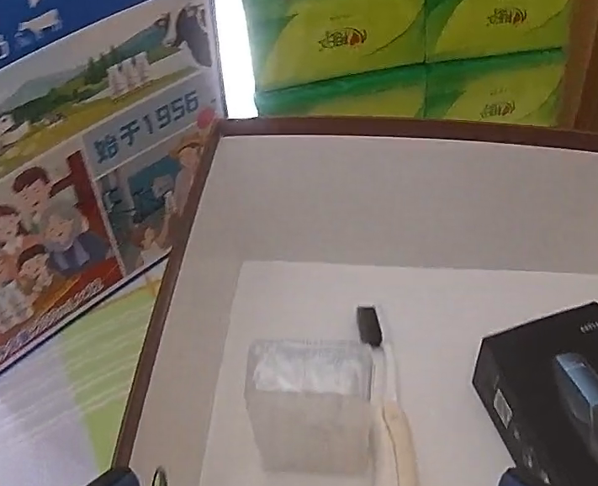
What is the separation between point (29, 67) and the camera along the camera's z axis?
11.69 inches

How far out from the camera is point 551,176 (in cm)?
35.6

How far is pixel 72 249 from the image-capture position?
0.38 meters

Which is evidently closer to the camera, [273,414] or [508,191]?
[273,414]

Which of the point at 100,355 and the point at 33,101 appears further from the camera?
the point at 100,355

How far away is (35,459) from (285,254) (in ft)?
0.70

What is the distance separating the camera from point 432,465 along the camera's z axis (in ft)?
1.05

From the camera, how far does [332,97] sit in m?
0.45

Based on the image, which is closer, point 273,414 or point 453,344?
point 273,414

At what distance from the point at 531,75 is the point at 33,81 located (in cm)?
38.3

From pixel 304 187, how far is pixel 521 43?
9.07 inches

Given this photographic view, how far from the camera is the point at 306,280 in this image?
422 mm

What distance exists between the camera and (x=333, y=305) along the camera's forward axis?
0.41 metres

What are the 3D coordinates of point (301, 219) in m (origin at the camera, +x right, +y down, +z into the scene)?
(0.002, -0.016, 0.405)

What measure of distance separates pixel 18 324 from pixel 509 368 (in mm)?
298

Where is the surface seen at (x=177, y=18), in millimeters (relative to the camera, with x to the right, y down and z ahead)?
(-71, -133, 349)

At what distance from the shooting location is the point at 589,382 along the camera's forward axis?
299mm

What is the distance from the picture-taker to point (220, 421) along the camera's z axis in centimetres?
34.7

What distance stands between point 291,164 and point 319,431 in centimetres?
16.2

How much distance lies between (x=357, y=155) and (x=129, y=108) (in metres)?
0.14

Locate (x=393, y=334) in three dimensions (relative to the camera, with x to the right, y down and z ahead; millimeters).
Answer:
(59, 57, 388)
